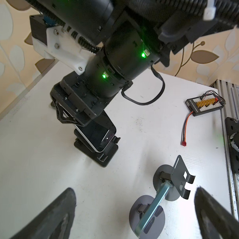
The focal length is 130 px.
Question: distance from fingertips to the black phone stand at <104, 157>? (Unit: cm) Number only.
Answer: 23.7

